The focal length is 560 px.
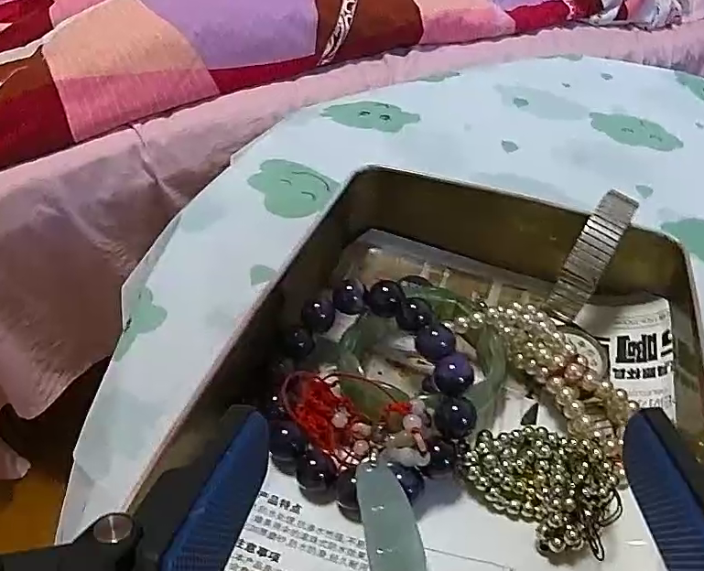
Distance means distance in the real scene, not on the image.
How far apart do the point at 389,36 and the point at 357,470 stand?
787mm

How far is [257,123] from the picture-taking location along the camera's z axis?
2.384ft

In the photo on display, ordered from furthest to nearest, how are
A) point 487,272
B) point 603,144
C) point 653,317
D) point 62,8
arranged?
point 62,8 > point 603,144 > point 487,272 > point 653,317

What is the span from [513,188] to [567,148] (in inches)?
2.51

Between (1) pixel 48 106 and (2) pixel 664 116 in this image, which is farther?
(1) pixel 48 106

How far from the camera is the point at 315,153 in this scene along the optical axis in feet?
1.09

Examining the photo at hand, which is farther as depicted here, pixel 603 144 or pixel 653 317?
pixel 603 144

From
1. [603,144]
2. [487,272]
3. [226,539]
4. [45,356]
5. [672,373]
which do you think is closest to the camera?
[226,539]

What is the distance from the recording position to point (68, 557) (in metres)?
0.07

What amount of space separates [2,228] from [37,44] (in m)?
0.31

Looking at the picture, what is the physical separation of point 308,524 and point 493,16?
949mm

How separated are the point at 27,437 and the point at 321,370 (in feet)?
3.06

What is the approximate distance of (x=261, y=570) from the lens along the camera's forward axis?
0.15m

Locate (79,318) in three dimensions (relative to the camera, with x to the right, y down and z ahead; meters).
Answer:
(-0.388, 0.049, 0.731)

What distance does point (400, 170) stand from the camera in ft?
0.80

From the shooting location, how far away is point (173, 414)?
205 millimetres

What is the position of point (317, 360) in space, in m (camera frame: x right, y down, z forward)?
(-0.013, 0.027, 0.205)

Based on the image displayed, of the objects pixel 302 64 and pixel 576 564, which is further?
pixel 302 64

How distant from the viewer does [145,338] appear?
232 millimetres

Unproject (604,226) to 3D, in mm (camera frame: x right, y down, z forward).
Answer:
(103, -24, 214)

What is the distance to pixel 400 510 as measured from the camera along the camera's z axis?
0.16 m

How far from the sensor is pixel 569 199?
0.30 meters

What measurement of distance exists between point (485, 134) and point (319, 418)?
0.24 m
